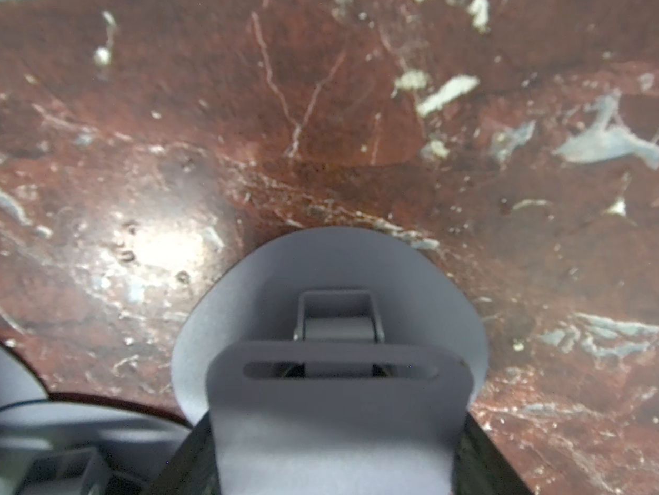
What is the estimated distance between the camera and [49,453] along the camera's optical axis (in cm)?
10.5

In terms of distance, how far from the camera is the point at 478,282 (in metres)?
0.091

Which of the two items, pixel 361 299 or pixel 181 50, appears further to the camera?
pixel 361 299

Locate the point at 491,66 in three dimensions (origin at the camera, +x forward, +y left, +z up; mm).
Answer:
(69, -32, 34)

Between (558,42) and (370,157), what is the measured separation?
42mm

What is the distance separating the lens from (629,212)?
8.5cm

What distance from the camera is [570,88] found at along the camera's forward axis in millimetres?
71

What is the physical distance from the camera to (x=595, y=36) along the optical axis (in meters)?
0.067

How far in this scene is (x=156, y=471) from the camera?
0.113 meters

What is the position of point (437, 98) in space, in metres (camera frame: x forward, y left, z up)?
(0.071, -0.022, 0.029)

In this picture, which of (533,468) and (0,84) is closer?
(0,84)

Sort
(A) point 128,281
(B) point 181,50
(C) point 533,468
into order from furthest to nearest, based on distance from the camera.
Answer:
(C) point 533,468 > (A) point 128,281 > (B) point 181,50

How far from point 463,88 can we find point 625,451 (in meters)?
0.134

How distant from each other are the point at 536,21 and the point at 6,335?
0.138 m

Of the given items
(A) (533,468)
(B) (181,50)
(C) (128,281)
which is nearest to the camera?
(B) (181,50)

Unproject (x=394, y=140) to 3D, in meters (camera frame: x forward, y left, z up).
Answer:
(0.074, -0.014, 0.021)

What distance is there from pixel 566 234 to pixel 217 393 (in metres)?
0.088

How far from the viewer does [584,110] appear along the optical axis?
2.88 inches

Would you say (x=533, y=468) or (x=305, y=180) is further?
(x=533, y=468)

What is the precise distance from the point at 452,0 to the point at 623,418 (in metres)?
0.131

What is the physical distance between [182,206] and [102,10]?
0.119ft

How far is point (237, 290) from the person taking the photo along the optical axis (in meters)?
0.088

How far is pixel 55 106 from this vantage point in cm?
6.9
